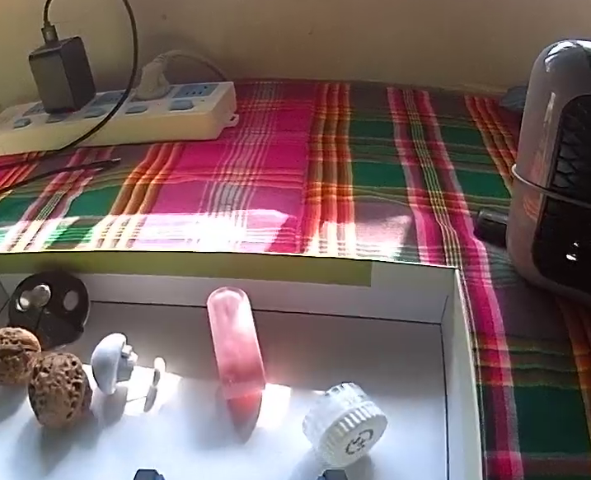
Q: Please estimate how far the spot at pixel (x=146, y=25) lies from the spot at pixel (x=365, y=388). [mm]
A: Roughly 441 mm
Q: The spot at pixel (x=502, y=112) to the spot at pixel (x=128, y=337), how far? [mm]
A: Roughly 397 mm
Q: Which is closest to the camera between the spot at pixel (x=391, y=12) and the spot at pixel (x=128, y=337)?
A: The spot at pixel (x=128, y=337)
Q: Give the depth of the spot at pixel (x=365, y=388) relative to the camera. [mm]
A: Roughly 205 mm
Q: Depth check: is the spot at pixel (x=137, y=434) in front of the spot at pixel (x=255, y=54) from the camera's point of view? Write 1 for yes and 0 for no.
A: 1
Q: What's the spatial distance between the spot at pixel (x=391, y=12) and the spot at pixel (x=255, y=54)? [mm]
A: Roughly 142 mm
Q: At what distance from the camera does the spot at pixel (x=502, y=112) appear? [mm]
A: Roughly 453 mm
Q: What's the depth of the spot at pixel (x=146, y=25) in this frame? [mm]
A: Roughly 484 mm
